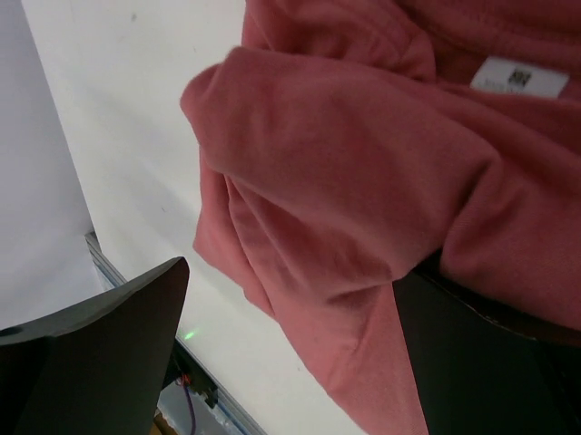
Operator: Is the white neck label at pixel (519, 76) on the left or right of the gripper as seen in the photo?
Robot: right
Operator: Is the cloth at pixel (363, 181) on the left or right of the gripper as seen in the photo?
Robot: right
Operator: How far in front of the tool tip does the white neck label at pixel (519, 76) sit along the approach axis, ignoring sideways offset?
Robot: roughly 0.028 metres
